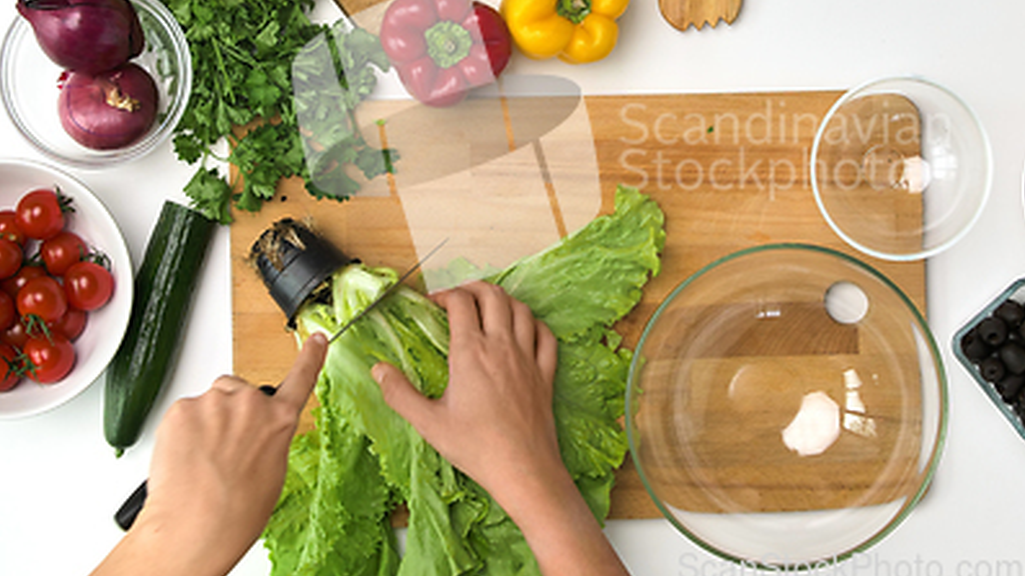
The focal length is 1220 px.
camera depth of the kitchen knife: 75 centimetres
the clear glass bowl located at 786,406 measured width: 21 centimetres
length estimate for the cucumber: 17 centimetres
